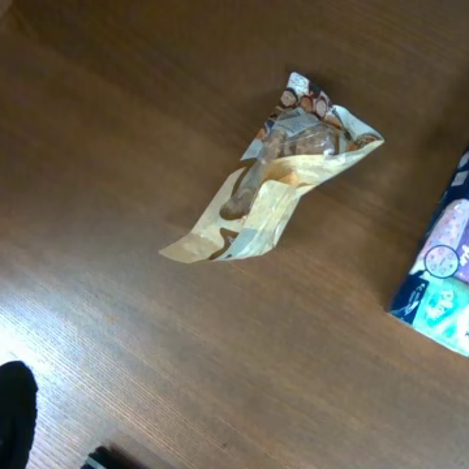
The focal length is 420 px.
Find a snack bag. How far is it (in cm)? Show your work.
Location: (313, 141)
Edge pixels: (226, 258), (339, 105)
Size in pixels = sqrt((339 - 226)^2 + (258 - 105)^2) = 190 px
Physical size: about 16.7 cm
Depth = focal length * physical size / size in pixels = 420 * 16.7 / 190 = 36.9 cm
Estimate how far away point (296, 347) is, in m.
0.407
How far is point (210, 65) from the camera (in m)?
0.447
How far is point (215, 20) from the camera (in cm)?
45.2
